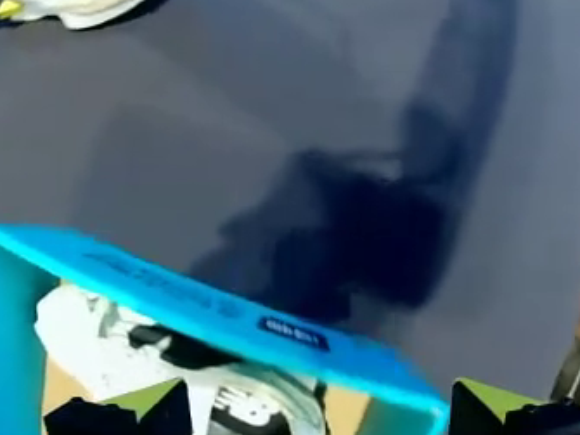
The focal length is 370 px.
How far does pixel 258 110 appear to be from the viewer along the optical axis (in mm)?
363

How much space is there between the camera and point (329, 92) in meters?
0.365

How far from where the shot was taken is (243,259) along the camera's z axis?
349 mm

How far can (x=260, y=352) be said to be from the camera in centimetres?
20.5

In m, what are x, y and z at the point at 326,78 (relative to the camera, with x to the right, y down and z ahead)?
(0.036, -0.147, 0.366)

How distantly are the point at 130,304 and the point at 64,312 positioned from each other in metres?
0.120

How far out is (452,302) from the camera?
13.56 inches

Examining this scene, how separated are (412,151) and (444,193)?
0.054 metres

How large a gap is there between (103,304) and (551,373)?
1.637 ft

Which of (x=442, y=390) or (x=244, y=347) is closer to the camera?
(x=244, y=347)

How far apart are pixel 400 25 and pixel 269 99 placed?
0.595ft

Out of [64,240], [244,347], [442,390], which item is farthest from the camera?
[442,390]

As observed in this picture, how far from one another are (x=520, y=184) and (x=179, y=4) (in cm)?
45.4

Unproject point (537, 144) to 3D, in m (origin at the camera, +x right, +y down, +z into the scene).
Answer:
(0.293, -0.094, 0.361)

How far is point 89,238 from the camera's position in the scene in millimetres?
343

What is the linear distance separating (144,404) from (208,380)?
17.5 cm

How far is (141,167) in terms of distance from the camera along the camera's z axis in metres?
0.358

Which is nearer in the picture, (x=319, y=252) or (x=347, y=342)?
(x=347, y=342)

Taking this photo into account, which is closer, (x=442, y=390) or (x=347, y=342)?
(x=347, y=342)

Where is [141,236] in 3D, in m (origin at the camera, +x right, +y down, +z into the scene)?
(-0.152, 0.017, 0.351)

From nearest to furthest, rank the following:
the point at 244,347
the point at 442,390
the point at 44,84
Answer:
1. the point at 244,347
2. the point at 442,390
3. the point at 44,84

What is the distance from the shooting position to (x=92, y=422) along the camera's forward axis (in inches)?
2.64

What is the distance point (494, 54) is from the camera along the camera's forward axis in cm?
37.1
